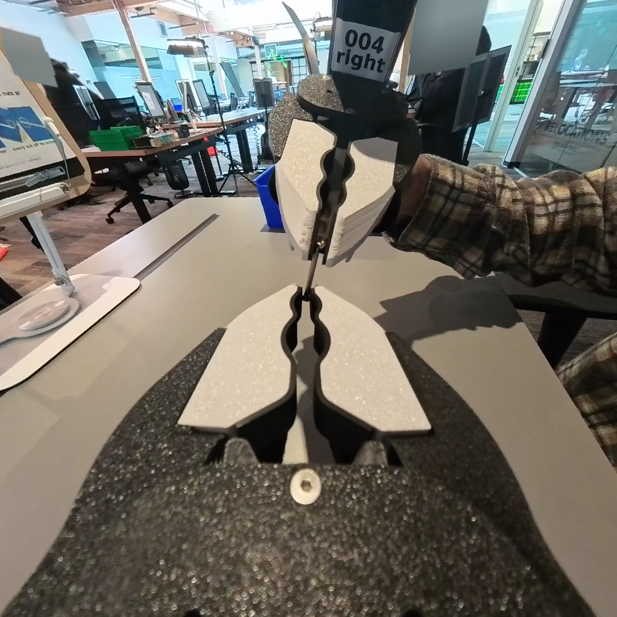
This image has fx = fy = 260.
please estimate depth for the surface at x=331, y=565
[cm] It's roughly 4.0 centimeters from the lens.
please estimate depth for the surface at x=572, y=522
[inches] Approximately 6.9 inches.
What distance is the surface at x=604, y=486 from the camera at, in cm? Somewhere near 19.0 centimeters.
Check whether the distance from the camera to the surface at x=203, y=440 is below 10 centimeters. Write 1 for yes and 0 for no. 1
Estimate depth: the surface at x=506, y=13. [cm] Around 369.2 centimeters.
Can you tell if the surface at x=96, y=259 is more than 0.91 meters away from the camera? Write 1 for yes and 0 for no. 0
